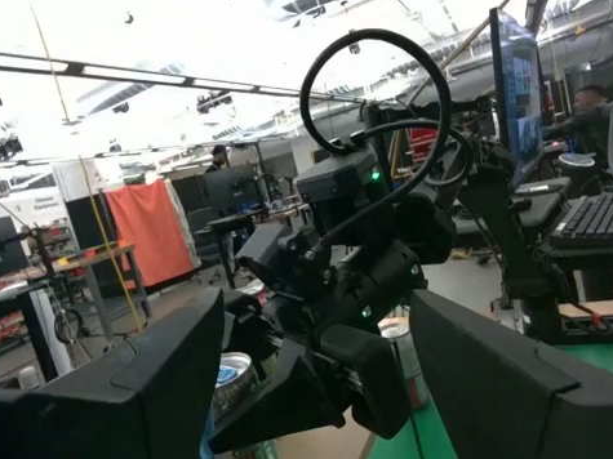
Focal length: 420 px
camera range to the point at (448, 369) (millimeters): 87
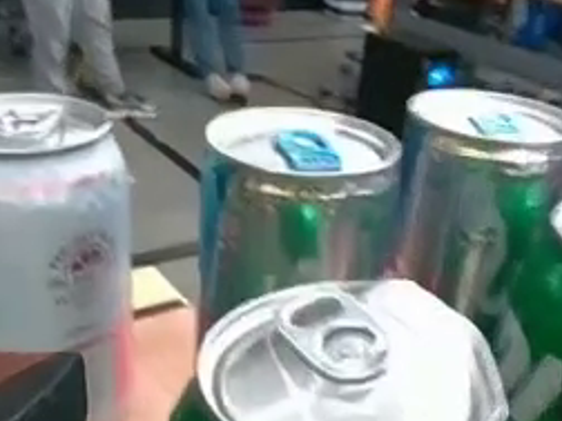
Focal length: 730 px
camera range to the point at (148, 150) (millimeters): 3181
